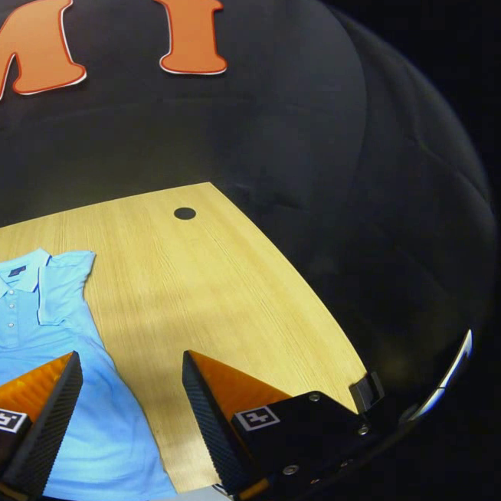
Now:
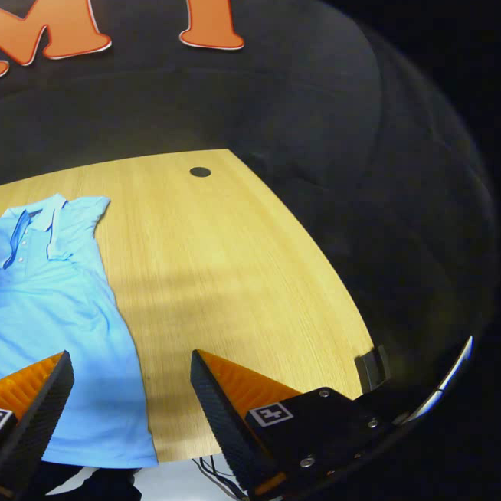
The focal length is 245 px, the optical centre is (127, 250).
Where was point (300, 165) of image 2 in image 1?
[285, 192]
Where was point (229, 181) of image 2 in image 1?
[215, 221]
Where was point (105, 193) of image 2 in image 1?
[89, 245]
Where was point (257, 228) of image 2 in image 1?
[248, 274]
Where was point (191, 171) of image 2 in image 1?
[175, 213]
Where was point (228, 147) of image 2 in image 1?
[211, 180]
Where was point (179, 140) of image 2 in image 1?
[160, 177]
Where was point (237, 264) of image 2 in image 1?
[231, 317]
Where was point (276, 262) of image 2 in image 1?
[271, 310]
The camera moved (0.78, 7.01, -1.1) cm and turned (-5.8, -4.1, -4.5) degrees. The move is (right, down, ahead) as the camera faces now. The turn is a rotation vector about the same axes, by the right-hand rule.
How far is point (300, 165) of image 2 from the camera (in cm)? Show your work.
Same point in image 1: (285, 192)
Lens distortion: too large to triangulate
Depth by eye ~ 54.0 cm
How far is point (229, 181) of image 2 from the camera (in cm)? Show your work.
Same point in image 1: (215, 221)
Lens distortion: too large to triangulate
Depth by eye ~ 51.4 cm
